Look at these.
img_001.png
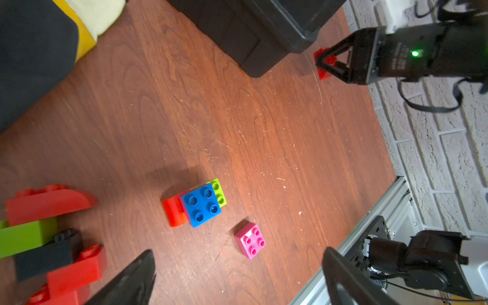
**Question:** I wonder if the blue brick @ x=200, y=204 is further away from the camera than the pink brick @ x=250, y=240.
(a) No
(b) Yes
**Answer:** a

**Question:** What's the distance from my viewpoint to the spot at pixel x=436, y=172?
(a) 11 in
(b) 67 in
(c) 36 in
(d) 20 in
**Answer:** d

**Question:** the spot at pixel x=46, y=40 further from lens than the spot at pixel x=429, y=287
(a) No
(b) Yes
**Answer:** a

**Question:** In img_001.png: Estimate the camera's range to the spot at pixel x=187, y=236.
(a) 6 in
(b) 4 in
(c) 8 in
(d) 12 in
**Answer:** c

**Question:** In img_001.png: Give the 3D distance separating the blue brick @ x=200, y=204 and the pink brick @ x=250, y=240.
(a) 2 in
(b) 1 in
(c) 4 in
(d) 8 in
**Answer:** c

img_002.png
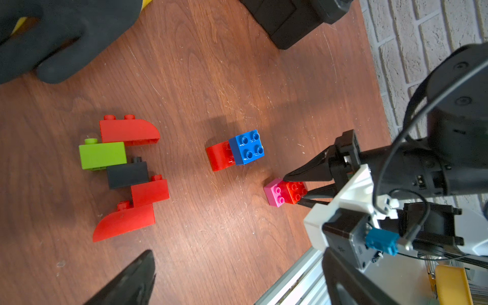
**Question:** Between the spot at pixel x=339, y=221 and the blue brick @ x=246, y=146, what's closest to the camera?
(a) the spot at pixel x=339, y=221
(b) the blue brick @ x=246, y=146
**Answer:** a

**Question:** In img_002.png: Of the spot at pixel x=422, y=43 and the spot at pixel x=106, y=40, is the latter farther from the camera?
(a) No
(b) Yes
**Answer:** a

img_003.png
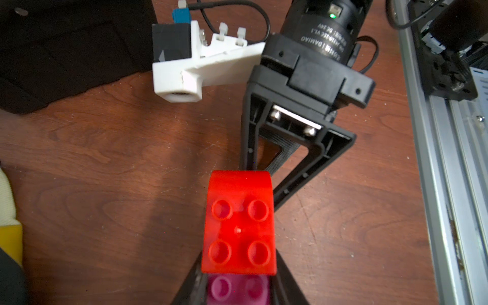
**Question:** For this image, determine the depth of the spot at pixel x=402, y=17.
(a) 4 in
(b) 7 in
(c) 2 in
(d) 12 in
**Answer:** d

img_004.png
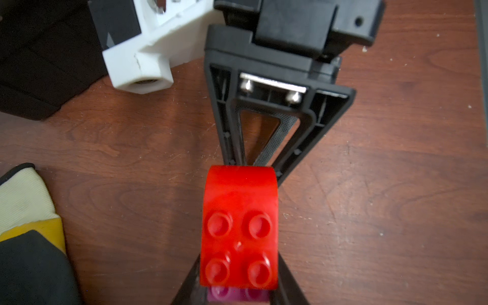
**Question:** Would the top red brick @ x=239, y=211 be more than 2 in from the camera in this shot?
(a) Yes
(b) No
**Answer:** a

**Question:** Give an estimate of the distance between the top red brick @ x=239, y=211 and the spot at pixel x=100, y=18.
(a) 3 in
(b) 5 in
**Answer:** b

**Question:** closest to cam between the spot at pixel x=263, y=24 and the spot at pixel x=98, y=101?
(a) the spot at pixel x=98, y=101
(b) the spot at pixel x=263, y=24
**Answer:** b

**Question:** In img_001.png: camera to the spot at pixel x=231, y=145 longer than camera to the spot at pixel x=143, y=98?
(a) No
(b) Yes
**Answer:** b

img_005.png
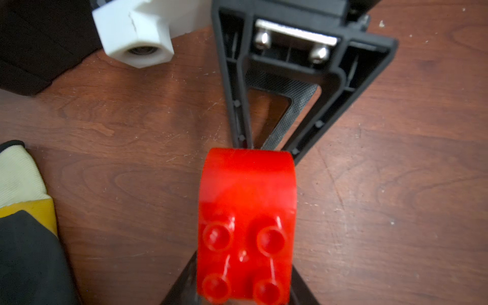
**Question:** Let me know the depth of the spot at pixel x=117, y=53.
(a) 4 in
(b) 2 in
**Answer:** a

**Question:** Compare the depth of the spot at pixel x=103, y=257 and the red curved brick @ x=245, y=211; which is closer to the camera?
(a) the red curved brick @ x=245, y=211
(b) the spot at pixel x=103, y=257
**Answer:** a

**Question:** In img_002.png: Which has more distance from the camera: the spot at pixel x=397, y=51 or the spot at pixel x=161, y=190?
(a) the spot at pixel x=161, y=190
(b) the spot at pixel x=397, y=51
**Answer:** b

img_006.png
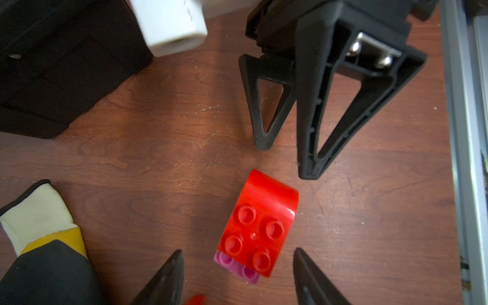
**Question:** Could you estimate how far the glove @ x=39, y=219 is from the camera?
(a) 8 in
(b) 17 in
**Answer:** a

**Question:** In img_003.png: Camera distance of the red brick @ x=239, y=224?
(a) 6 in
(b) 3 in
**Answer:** b

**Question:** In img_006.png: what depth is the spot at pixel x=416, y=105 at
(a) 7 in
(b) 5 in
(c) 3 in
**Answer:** a

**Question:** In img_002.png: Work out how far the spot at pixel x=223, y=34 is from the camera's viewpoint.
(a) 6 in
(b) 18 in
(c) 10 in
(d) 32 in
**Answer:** c

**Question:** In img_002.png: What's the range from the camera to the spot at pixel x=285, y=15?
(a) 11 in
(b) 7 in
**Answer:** a

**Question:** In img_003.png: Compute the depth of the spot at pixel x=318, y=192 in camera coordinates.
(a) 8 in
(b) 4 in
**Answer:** a

